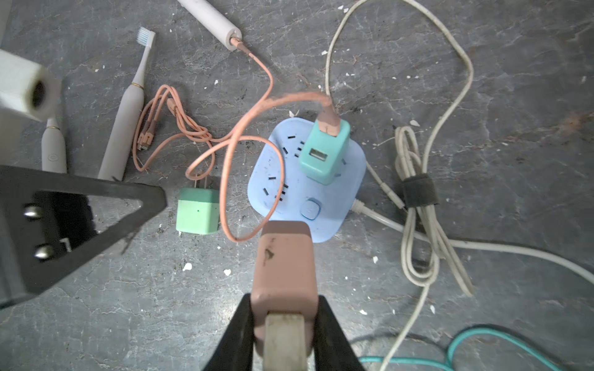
Prompt: Work out which of point column 524, row 191 and the slim white cylindrical toothbrush at column 209, row 19 is closer to the camera.
Response: Point column 524, row 191.

Prompt: Work out which of point column 448, row 157 and point column 133, row 269 is closer to the camera.
Response: Point column 448, row 157.

Prompt: Work out which of point column 377, row 171 and point column 251, row 93 is closer to the camera.
Response: Point column 377, row 171.

Prompt: How far back from the lens is point column 404, row 228?
Response: 185mm.

